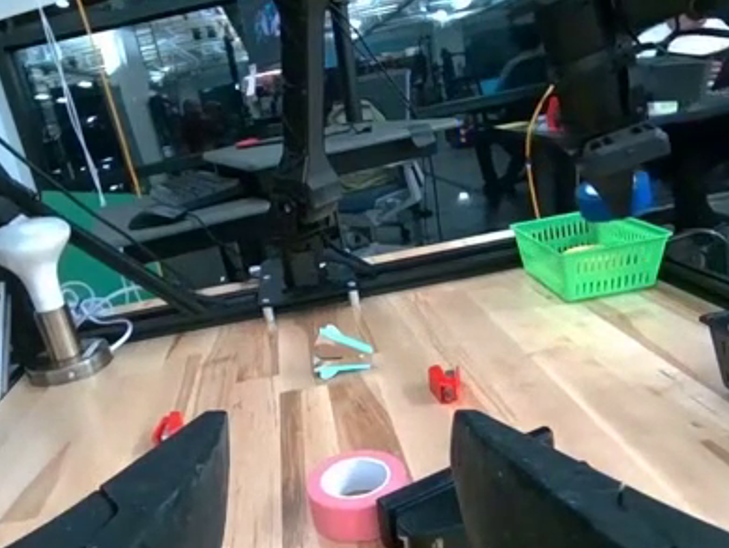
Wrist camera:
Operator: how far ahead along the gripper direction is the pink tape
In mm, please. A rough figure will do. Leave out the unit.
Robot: 199
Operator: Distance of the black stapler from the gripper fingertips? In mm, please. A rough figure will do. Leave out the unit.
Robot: 229
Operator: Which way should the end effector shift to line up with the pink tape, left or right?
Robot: right
